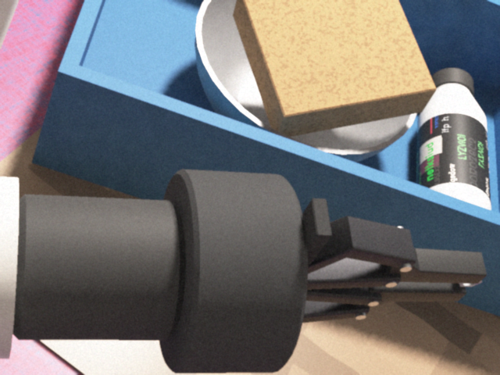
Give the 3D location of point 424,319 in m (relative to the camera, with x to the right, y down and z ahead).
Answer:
(0.101, 0.076, 0.545)

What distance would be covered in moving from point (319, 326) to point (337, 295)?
128 millimetres

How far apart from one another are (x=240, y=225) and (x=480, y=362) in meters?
0.254

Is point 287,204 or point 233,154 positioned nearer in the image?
point 287,204

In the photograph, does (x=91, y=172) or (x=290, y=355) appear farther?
(x=91, y=172)

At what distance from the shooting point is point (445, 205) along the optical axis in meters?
0.497

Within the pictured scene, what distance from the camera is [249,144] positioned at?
0.479 m

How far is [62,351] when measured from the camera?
454mm

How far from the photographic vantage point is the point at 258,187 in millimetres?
361

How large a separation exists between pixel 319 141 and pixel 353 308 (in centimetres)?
19.5

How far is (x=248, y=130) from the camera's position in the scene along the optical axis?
0.479 meters

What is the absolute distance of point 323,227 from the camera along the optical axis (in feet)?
1.125

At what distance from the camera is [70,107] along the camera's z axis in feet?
1.559

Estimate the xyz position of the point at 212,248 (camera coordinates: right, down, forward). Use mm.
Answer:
(-13, 22, 338)

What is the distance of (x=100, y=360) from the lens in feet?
1.503

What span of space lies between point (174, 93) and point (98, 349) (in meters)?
0.181

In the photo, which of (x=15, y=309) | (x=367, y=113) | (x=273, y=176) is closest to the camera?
(x=15, y=309)

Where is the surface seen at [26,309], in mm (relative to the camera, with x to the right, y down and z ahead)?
(-79, 43, 334)

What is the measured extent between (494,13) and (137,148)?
0.282m

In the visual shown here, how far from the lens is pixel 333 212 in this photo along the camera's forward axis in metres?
0.513

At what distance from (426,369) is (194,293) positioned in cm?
23.1

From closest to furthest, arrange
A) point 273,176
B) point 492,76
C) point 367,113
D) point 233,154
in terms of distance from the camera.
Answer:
1. point 273,176
2. point 233,154
3. point 367,113
4. point 492,76
